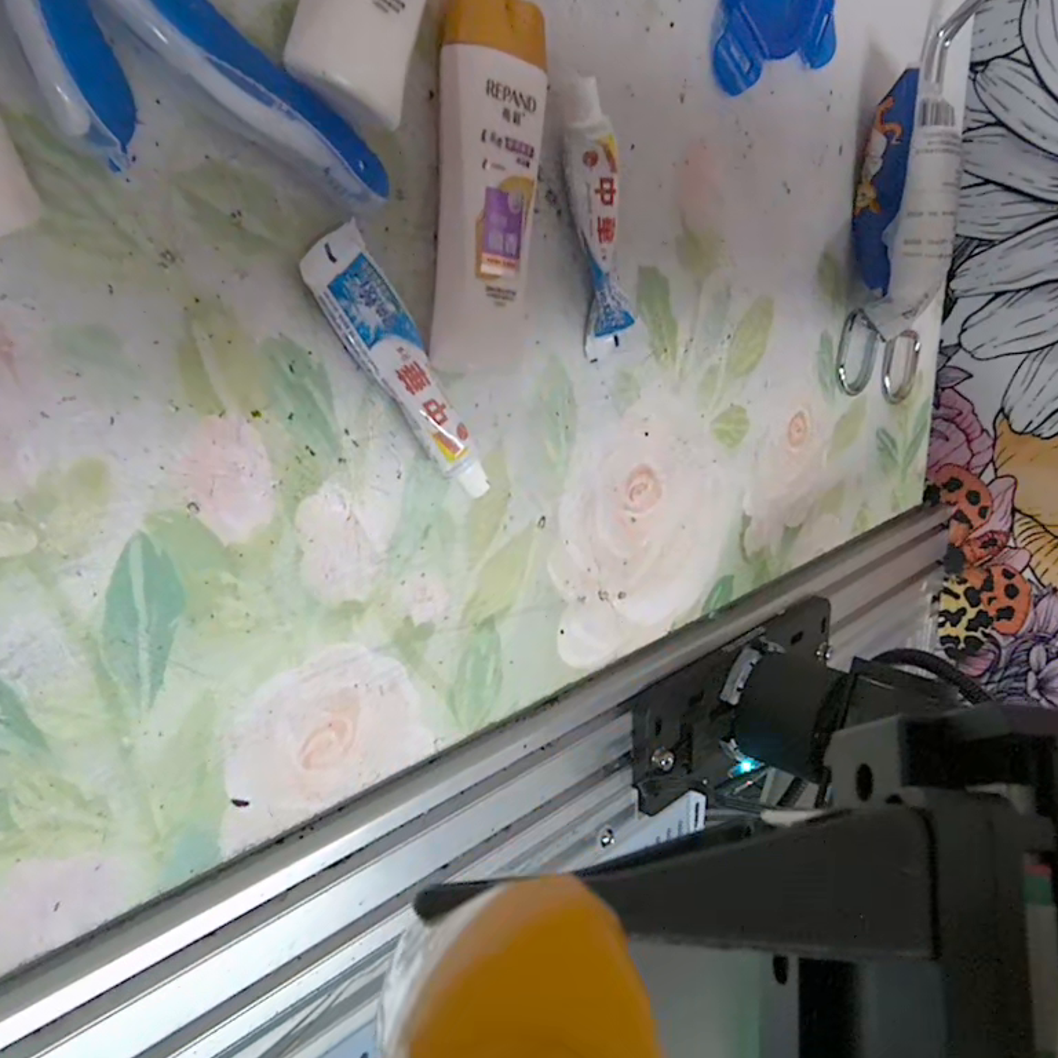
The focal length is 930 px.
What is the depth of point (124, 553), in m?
0.282
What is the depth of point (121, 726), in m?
0.293
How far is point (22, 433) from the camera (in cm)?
25.5
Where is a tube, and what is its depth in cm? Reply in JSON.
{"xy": [346, 280], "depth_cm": 31.0}
